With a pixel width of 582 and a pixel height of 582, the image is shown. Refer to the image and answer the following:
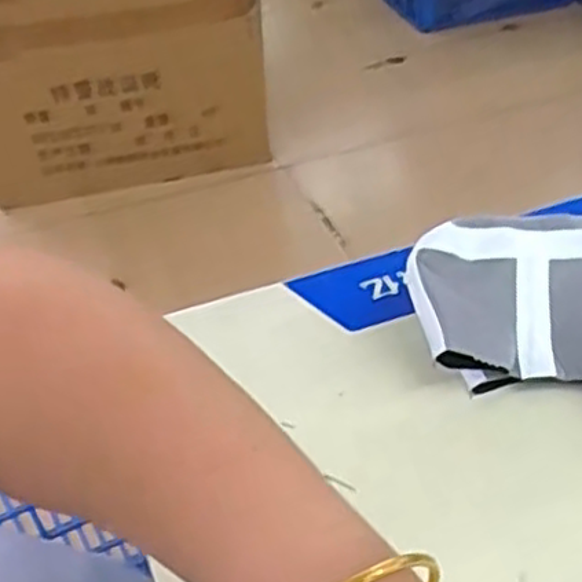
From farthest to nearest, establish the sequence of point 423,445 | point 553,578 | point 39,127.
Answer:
point 39,127 → point 423,445 → point 553,578

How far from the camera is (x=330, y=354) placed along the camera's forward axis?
1.898 ft

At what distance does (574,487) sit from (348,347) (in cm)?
18.4

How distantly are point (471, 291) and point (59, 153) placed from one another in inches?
70.35

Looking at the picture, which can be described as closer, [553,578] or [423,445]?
[553,578]

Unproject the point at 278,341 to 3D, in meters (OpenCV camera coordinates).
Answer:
(-0.007, 0.036, 0.595)

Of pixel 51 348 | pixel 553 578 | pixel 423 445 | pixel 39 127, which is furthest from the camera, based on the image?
pixel 39 127

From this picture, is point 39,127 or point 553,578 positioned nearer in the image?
point 553,578

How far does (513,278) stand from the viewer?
55.6cm

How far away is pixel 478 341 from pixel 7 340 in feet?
1.07

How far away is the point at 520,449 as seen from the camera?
1.618 feet

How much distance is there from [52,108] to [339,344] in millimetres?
1662

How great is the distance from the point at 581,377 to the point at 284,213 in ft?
5.91

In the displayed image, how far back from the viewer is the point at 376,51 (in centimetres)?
278.4

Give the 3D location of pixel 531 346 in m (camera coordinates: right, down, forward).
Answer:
(0.153, 0.035, 0.531)

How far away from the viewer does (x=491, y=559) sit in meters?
0.43

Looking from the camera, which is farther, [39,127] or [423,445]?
[39,127]

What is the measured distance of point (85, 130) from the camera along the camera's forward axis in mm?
2136

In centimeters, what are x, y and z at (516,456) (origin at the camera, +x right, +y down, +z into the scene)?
(13.4, 9.7, 49.0)

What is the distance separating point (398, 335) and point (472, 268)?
0.236ft

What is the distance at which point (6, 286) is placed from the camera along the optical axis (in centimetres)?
28.0

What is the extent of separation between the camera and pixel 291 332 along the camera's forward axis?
604 mm

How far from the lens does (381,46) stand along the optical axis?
279.7 centimetres
